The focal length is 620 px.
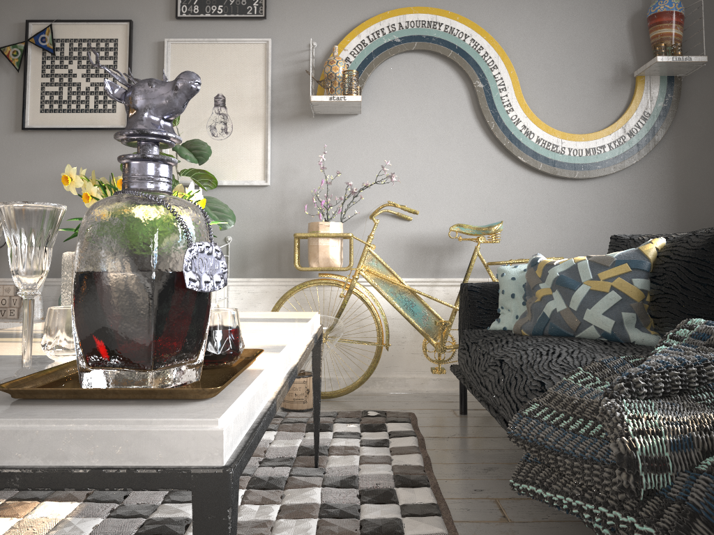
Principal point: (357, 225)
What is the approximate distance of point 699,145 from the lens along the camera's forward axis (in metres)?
3.33

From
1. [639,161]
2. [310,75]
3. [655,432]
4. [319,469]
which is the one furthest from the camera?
[639,161]

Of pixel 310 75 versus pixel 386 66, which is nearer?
pixel 310 75

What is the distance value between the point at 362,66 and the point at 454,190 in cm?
83

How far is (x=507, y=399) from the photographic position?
5.42 ft

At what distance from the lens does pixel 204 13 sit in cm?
337

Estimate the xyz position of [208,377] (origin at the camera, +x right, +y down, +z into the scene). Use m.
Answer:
(-0.19, 0.20, 0.79)

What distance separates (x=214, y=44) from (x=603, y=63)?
212 cm

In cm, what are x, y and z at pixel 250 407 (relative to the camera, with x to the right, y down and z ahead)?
(-12, 21, 72)

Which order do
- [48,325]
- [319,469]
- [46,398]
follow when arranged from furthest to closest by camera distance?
[319,469] → [48,325] → [46,398]

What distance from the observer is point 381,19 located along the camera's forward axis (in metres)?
3.35

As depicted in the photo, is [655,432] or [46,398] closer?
[46,398]

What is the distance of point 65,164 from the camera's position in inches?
131

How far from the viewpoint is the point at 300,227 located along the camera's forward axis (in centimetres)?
331

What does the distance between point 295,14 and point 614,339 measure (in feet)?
7.81

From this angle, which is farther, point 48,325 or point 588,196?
point 588,196

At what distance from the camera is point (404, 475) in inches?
73.4

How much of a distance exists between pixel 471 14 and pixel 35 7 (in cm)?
240

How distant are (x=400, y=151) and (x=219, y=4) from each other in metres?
1.27

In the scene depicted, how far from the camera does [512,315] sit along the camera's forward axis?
243 centimetres

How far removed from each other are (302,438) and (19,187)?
7.09ft

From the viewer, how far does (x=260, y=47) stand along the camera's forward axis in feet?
11.0

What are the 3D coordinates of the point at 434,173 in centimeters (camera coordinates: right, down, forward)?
(42, -28, 333)
